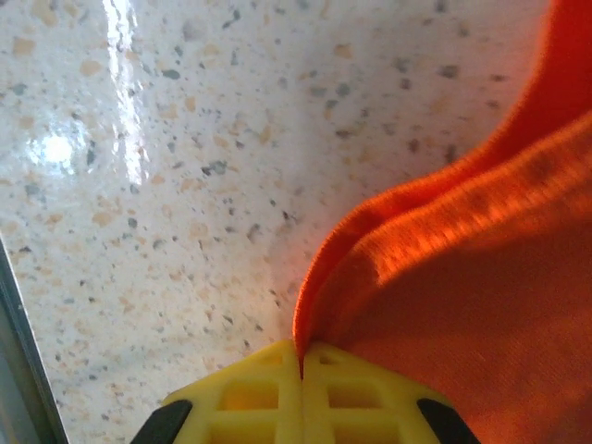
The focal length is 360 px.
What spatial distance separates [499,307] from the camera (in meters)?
0.092

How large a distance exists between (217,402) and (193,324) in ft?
0.119

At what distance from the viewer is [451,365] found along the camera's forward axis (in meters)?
0.100

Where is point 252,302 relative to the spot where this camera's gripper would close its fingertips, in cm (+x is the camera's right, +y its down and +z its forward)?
(-1.3, -1.5, 0.1)

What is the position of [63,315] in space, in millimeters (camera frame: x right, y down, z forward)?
(-60, 23, 92)

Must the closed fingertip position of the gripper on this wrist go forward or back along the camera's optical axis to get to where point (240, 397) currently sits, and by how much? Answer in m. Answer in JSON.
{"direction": "back", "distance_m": 0.021}

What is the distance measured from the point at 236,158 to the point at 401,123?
1.34 inches

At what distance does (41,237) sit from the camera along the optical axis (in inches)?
3.14

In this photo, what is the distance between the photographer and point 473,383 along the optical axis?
0.103 metres

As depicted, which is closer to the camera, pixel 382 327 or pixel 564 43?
pixel 564 43

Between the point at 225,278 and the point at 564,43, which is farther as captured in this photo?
the point at 225,278

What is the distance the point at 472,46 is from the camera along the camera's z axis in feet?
0.216

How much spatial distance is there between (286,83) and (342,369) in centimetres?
5.8

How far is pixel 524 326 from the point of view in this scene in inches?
3.72

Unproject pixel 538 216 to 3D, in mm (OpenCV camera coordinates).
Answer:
(53, -2, 78)

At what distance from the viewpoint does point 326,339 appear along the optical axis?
0.093m

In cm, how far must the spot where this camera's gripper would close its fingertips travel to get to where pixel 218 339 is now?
2.4

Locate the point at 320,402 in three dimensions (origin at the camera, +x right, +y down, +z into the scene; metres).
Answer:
(0.004, 0.031, 0.062)

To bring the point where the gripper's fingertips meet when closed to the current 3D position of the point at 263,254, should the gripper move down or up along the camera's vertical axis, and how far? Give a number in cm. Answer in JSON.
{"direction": "up", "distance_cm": 2.8}

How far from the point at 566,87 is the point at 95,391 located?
0.466ft

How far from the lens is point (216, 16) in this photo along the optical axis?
6.0cm

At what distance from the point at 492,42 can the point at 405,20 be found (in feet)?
0.056

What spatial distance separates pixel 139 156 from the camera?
0.236 feet

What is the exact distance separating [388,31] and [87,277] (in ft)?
0.277
